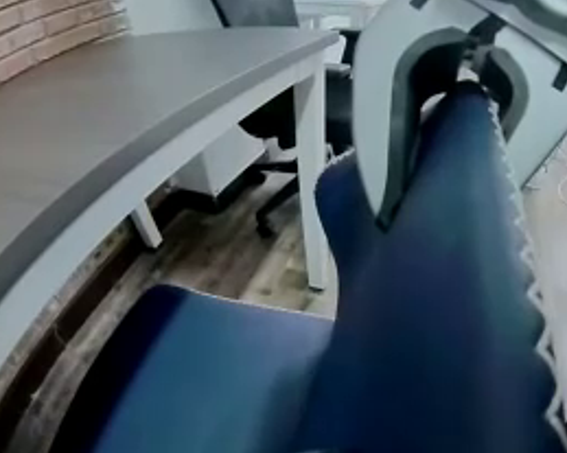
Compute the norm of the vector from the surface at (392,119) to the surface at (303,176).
~69.5 centimeters.
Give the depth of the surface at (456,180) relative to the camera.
~9.8 centimeters.
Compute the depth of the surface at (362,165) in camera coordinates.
~14.4 centimeters.
